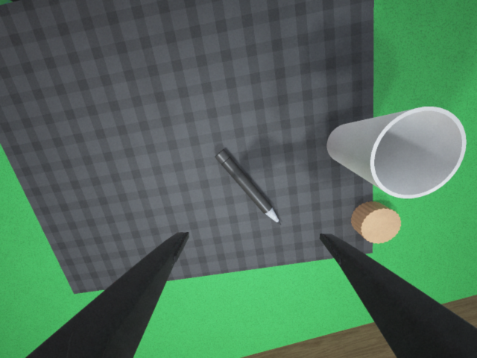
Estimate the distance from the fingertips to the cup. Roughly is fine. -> about 7 in
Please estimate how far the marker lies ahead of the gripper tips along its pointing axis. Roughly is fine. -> about 5 in
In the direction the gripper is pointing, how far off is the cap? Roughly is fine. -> about 4 in
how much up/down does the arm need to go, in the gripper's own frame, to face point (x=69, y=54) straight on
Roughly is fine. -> 7 in up
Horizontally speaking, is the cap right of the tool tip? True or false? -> true
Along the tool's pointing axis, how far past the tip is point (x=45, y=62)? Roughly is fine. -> about 5 in
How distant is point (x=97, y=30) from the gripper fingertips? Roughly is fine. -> about 12 in
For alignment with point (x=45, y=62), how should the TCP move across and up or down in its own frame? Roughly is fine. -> 10 in left, 6 in up
